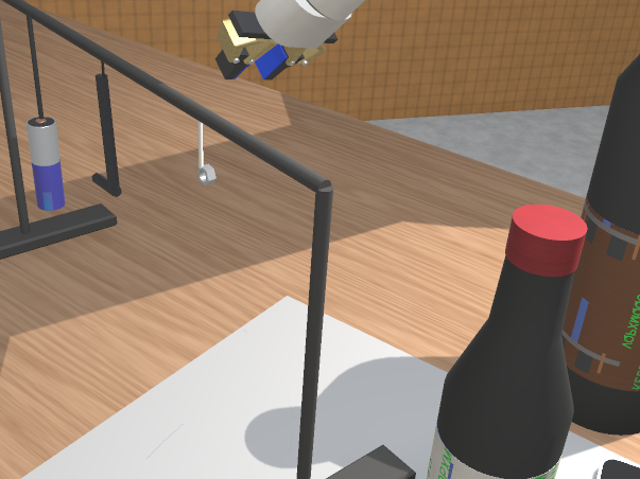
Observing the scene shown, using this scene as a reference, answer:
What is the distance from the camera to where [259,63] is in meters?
0.607

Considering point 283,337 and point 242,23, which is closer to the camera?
point 242,23

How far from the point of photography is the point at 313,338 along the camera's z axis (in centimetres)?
39.2

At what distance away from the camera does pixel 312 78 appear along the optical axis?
9.255 ft

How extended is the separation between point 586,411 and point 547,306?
0.257 metres

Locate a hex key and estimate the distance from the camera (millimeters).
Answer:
(108,140), 516 millimeters

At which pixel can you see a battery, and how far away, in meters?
[46, 163], 0.607 meters

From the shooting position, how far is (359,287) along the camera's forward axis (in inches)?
27.28

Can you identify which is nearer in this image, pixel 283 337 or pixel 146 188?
pixel 283 337

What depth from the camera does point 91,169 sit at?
2.809ft

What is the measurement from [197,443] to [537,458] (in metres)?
0.246

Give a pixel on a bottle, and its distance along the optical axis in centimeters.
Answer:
(513, 372), 34.3 centimeters

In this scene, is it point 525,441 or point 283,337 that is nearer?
point 525,441

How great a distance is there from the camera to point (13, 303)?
64.3 centimetres

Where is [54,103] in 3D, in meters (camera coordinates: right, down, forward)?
(-0.330, -0.170, 1.006)

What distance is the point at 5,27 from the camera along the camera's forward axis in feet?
4.137

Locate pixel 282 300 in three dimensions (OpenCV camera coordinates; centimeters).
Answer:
(-3.1, 5.1, 66.9)

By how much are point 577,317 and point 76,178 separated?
1.745 ft

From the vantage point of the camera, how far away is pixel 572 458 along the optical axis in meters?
0.532

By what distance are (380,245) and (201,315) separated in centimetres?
19.7
